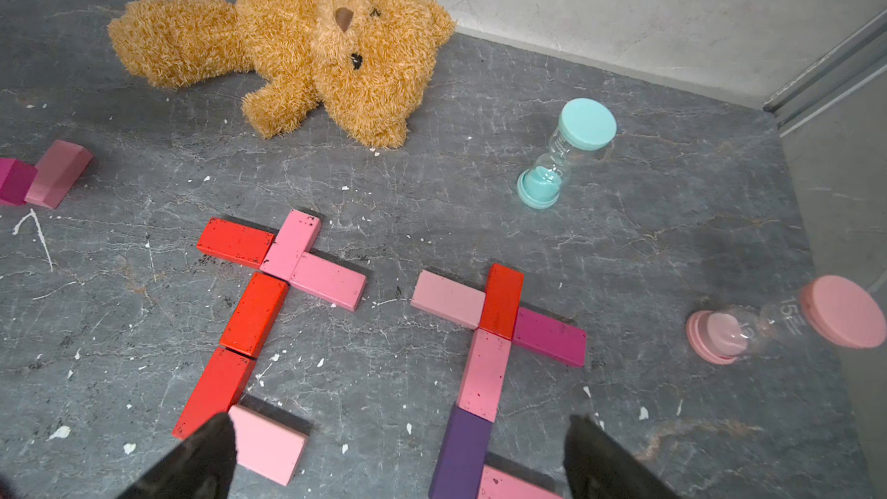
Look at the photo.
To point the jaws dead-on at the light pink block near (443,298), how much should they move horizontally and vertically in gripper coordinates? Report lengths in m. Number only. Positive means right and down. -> +0.031, +0.082
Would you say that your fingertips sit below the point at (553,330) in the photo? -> yes
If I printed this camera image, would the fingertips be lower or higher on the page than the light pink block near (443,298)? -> lower
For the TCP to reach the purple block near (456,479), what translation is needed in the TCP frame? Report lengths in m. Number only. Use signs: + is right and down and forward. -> +0.036, +0.160, +0.078
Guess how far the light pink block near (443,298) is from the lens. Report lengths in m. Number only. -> 0.287
